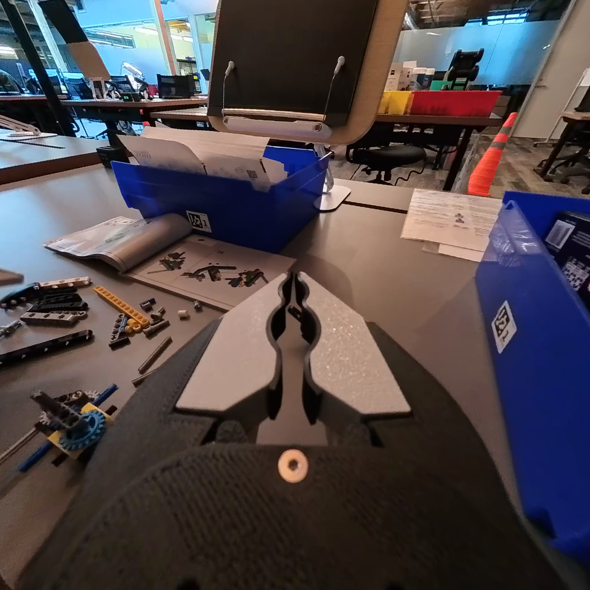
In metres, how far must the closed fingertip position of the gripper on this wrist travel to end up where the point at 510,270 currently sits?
0.20

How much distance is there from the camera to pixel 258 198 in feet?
1.00

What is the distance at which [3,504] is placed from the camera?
0.14m

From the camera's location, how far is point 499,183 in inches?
118.56

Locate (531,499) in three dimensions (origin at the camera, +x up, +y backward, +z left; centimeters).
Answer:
(-11.4, -13.8, -13.1)

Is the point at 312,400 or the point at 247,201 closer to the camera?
the point at 312,400

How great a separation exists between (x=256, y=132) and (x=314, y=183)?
0.15m

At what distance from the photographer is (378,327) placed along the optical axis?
0.09 m

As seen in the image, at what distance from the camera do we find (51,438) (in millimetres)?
145

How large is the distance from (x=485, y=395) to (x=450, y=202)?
471mm

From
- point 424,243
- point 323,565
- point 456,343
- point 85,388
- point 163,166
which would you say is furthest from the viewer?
point 424,243

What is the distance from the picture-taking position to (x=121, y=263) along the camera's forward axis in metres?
0.31

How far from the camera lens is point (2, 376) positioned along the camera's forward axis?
0.21m

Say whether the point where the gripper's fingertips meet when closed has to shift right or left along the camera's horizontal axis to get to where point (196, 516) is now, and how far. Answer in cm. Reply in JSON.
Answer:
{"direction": "left", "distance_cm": 1.7}

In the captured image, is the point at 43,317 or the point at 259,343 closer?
the point at 259,343

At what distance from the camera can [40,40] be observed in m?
4.39

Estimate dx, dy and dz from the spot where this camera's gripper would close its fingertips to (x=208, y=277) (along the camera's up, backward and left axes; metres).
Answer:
(0.007, -0.161, 0.109)

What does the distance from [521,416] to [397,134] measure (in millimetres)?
1876

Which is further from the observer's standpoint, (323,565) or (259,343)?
(259,343)

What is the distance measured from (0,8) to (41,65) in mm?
4788

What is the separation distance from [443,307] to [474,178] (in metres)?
2.95

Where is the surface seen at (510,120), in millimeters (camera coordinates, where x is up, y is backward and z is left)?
(1601, -2268, -1978)

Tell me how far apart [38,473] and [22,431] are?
0.131 ft

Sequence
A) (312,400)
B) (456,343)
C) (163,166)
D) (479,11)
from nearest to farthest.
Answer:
(312,400) < (456,343) < (163,166) < (479,11)

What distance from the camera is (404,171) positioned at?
324.5 centimetres

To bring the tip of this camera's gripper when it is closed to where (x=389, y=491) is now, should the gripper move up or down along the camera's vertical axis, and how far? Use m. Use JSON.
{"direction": "down", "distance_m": 0.051}

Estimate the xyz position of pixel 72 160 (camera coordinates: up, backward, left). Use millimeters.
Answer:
(399, -737, 663)
